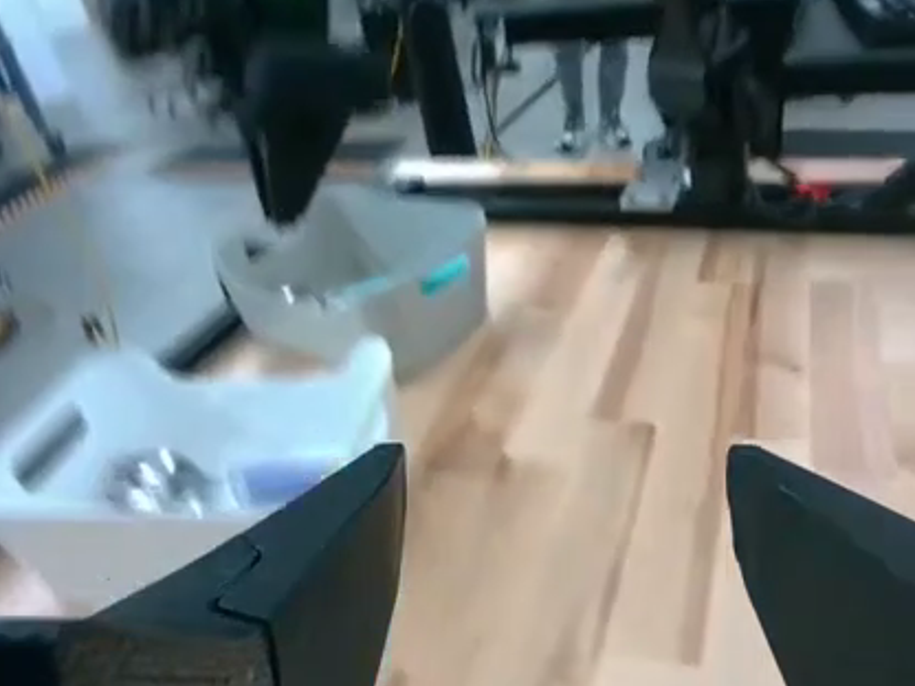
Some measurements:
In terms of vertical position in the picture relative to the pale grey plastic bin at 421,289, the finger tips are further down.
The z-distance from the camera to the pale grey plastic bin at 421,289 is 19.3 in.
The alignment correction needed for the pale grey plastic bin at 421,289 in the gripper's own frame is 2.7 in left and 2.9 in down.
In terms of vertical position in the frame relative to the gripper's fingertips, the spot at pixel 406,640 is further down.
